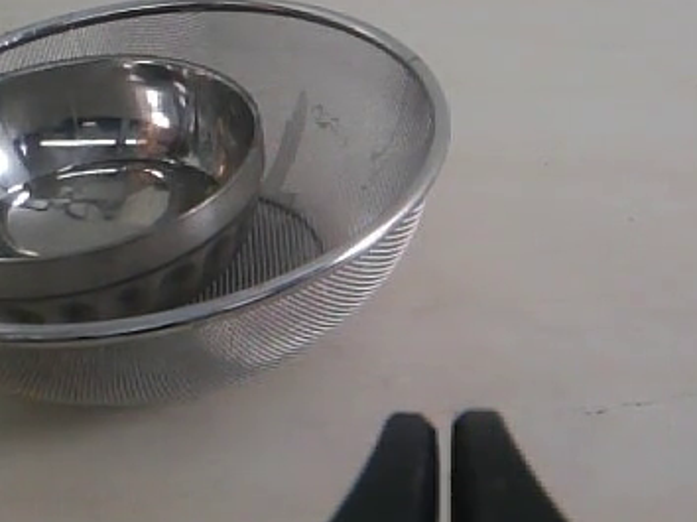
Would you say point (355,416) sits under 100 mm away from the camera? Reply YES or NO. NO
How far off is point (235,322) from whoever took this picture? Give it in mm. Somewhere near 287 mm.
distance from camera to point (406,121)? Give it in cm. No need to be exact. Roughly 39 cm.
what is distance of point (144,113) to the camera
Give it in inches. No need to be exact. Approximately 16 in.
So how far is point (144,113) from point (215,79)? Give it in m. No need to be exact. It's about 0.04 m.
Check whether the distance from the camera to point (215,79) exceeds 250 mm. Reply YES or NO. YES
